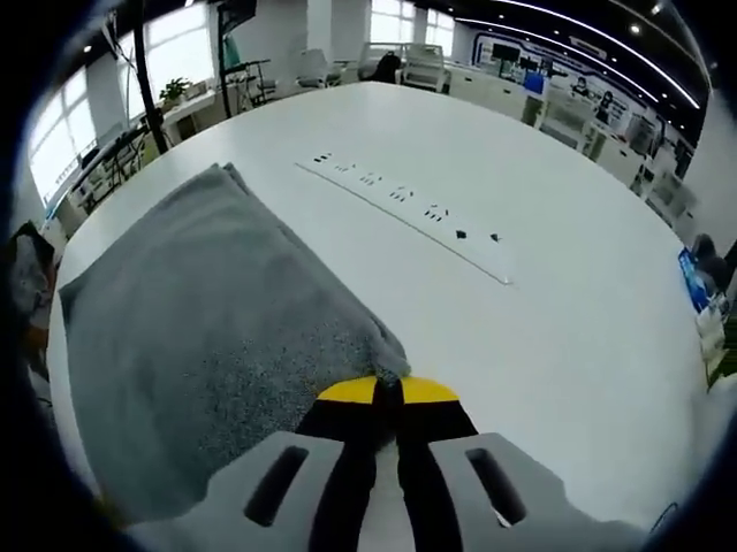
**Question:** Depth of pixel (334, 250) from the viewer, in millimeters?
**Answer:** 190 millimeters

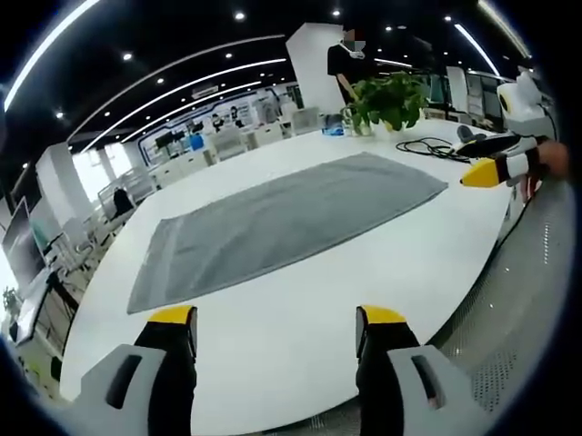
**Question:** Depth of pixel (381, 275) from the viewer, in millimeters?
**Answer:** 209 millimeters

